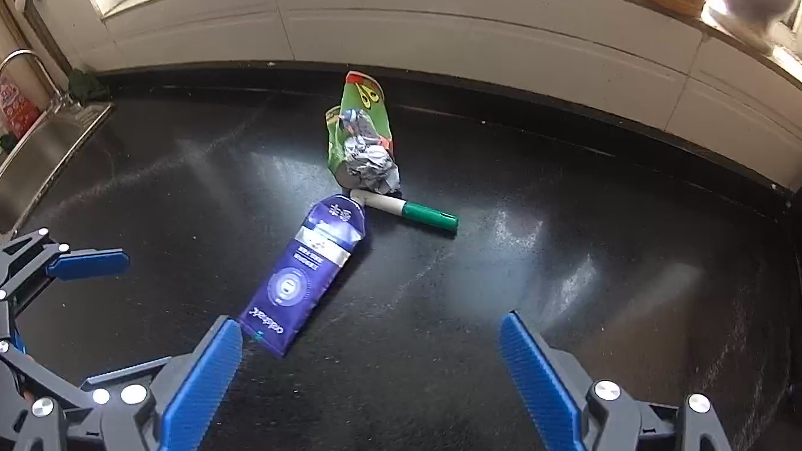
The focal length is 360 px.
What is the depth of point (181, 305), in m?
0.300
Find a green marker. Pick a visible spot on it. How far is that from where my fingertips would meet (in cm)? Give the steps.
Where the fingertips would meet: at (375, 328), depth ≈ 12.9 cm
Green marker: at (417, 212), depth ≈ 30.5 cm
Forward = object depth - fingertip depth = 30.5 - 12.9 = 17.6 cm
Right of the fingertips ≈ 3.7 cm
Down from the fingertips ≈ -4.9 cm
Total distance = √(forward² + right² + down²) = √(17.6² + 3.7² + (-4.9)²) = 18.6 cm
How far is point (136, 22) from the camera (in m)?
0.452
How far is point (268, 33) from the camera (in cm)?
40.4
